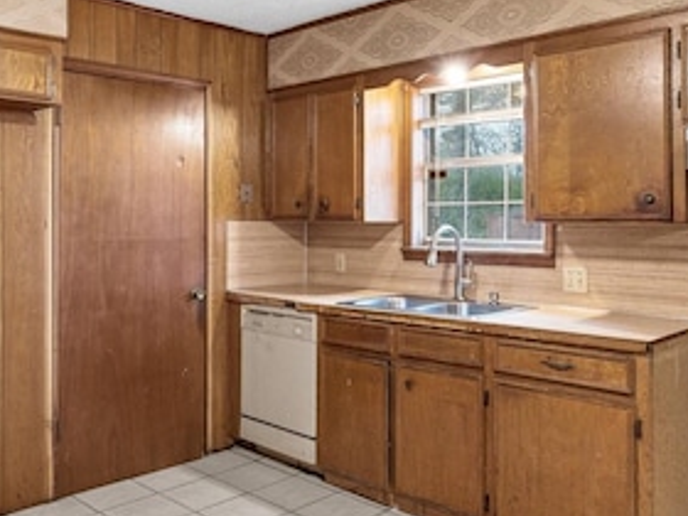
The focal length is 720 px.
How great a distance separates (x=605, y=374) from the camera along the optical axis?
2668mm

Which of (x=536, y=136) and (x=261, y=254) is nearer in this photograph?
(x=536, y=136)

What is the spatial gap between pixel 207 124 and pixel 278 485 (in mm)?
2021

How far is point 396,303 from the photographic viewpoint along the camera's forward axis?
3658 mm

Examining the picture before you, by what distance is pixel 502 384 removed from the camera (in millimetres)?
2977

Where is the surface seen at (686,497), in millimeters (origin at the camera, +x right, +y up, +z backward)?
(1309, -905, -2847)

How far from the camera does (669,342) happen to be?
2.72 meters

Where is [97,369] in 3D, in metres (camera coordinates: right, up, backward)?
(-1.26, -0.56, -3.70)

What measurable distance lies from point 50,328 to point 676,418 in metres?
2.75

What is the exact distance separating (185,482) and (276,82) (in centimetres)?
236

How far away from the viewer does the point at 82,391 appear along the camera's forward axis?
3.64 meters

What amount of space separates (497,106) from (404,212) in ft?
2.61

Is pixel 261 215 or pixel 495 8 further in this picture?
pixel 261 215

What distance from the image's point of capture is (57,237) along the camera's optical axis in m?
3.46

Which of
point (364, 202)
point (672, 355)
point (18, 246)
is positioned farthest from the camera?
point (364, 202)

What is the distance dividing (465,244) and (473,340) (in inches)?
37.0

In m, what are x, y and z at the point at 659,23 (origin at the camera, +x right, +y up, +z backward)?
(1.24, 0.93, -2.79)

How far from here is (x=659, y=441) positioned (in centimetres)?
263

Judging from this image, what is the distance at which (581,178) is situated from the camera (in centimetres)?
302

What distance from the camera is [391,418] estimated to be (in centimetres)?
339

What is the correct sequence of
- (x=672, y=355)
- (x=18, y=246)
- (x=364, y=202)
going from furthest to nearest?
(x=364, y=202) > (x=18, y=246) > (x=672, y=355)

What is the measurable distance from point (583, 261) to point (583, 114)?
705 mm

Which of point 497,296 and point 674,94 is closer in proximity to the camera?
point 674,94
